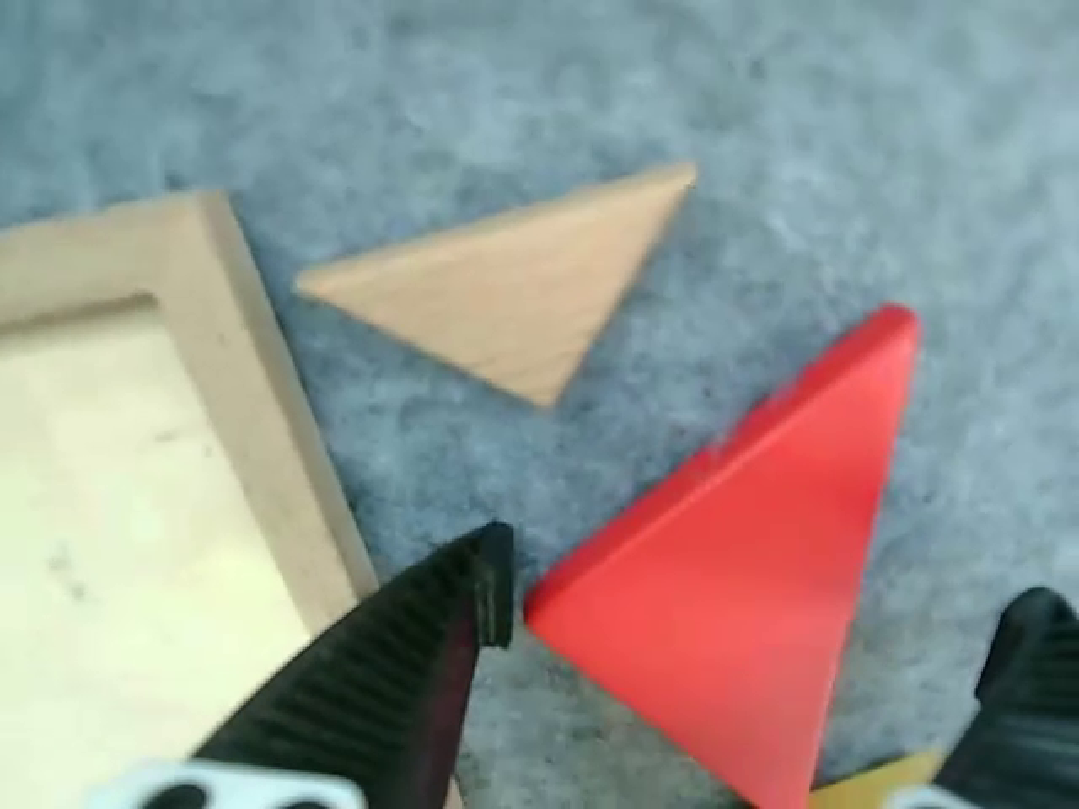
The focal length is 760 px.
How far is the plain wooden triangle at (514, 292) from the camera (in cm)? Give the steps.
Physical size ≈ 2.4 cm
Endpoints: (492, 216), (547, 405)
Size in the image = sqrt((547 - 492)^2 + (405 - 216)^2) = 197 px
Distance = focal length * physical size / size in the image = 760 * 2.4 / 197 = 9.3 cm
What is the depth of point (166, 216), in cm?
8.6
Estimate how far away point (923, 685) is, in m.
0.124
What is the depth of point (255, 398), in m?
0.095
